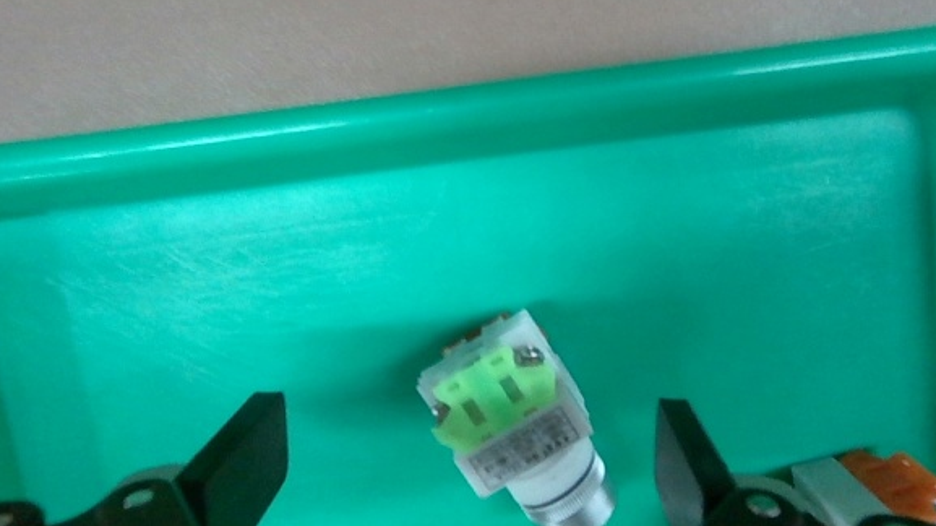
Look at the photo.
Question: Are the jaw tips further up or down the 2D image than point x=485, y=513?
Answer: The jaw tips are further up in the 2D image.

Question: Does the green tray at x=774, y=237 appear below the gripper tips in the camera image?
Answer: No.

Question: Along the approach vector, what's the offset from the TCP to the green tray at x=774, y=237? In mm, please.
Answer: Something like 37 mm.

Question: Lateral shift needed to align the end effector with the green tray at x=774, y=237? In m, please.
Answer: Approximately 0.093 m to the right.

